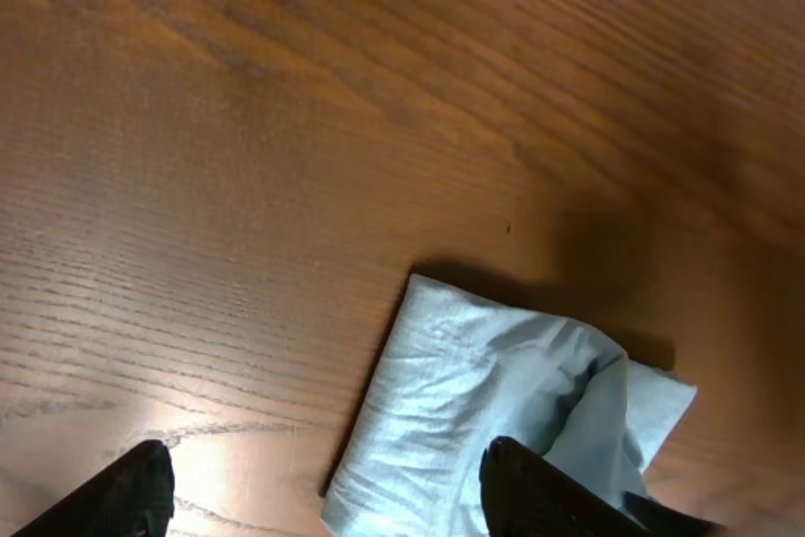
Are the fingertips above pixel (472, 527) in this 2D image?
yes

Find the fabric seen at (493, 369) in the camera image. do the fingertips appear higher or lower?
lower

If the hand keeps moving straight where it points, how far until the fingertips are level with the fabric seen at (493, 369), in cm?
15.9 centimeters

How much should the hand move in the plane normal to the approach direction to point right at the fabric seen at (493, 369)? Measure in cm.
9.0 centimeters right, 9.2 centimeters down

